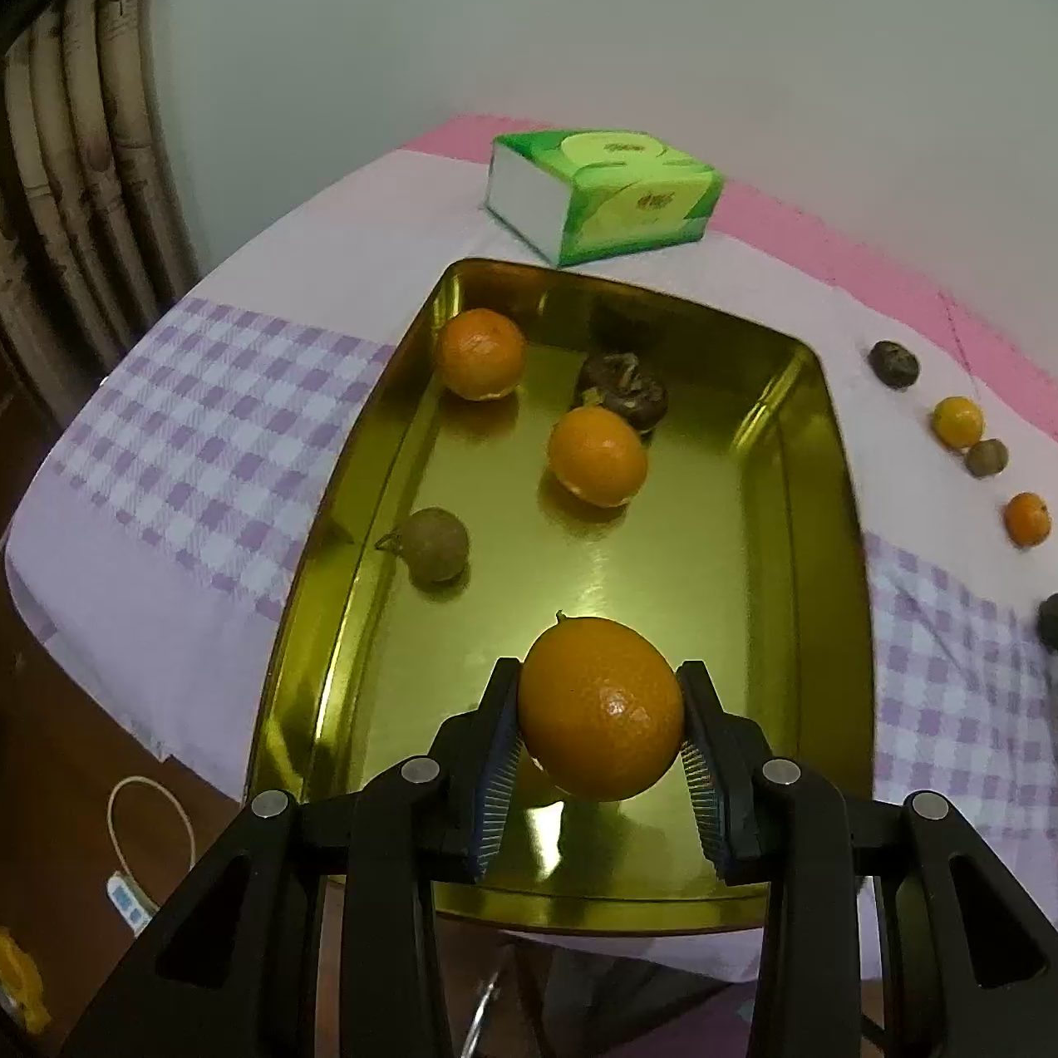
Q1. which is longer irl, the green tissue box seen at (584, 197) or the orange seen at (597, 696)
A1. The green tissue box

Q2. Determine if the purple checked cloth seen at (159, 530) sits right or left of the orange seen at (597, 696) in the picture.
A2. Left

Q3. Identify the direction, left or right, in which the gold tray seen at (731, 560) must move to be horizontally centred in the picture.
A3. Left

